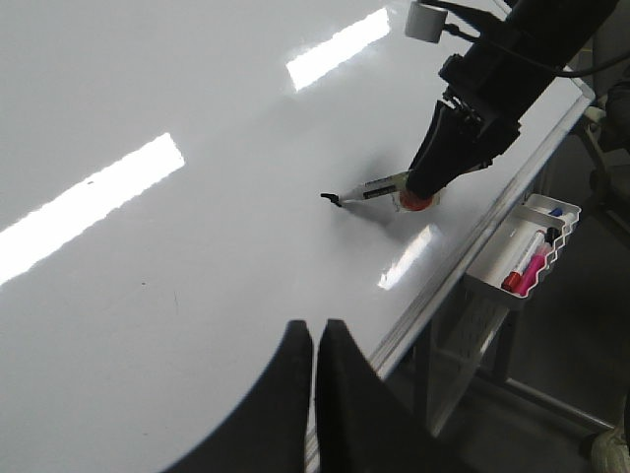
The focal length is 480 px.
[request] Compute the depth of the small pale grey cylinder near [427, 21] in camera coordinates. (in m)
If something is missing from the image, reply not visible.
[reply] 0.332 metres
